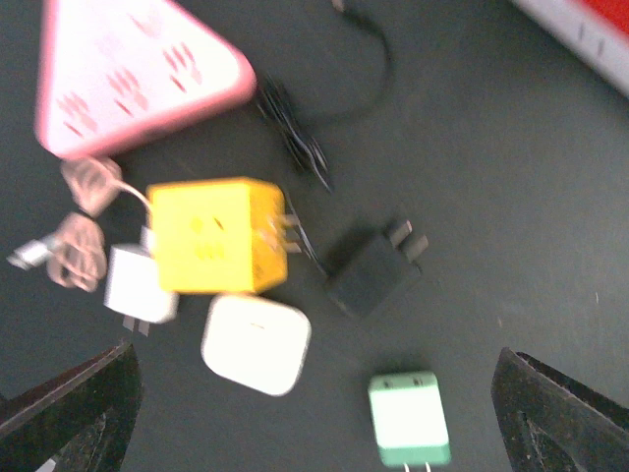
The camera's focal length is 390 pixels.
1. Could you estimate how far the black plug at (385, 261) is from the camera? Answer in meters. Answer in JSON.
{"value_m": 0.219}
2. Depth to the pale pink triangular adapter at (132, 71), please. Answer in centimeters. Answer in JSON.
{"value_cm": 24.2}
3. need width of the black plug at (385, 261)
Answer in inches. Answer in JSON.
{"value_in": 1.2}
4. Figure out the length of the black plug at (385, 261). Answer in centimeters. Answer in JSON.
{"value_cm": 6.6}
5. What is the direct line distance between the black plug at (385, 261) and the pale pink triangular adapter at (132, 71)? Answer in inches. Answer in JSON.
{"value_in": 7.7}
